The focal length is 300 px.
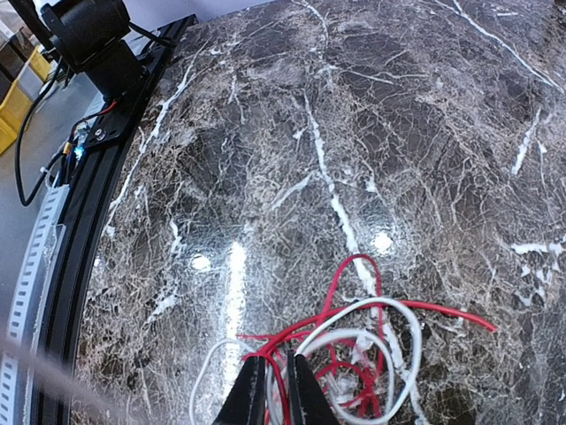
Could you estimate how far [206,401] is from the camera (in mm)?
144

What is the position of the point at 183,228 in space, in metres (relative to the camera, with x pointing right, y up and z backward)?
(-0.065, -0.011, -0.208)

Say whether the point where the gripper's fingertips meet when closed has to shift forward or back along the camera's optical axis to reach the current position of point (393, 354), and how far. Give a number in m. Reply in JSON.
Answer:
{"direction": "forward", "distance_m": 0.039}

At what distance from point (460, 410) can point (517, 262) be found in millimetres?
86

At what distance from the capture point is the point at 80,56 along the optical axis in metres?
0.241

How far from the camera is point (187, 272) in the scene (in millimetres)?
189

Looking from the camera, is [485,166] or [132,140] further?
[132,140]

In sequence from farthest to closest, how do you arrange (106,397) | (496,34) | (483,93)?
(496,34)
(483,93)
(106,397)

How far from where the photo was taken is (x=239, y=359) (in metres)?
0.153

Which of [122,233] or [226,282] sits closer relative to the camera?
[226,282]

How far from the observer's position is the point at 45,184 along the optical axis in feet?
0.999

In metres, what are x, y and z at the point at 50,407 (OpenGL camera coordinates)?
(-0.178, -0.155, -0.160)

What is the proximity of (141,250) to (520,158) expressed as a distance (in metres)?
0.281

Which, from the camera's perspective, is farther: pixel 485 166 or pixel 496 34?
pixel 496 34

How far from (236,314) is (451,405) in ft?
0.417

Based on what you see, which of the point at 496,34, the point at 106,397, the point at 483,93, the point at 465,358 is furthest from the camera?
the point at 496,34

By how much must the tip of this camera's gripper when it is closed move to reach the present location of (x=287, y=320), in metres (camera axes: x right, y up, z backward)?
(0.007, -0.006, -0.063)

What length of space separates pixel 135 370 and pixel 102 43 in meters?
0.308

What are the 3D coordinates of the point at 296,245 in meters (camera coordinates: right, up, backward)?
(0.013, -0.019, -0.178)

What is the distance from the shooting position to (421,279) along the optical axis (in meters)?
0.147

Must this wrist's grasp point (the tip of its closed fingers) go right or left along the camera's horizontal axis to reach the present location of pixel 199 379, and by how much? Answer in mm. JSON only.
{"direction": "left", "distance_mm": 43}

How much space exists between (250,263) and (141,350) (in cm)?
9.3

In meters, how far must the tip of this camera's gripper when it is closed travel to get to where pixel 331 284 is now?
0.075

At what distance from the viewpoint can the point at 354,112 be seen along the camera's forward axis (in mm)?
219

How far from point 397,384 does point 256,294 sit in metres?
0.092

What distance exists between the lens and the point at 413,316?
13.9 centimetres

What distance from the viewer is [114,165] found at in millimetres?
274
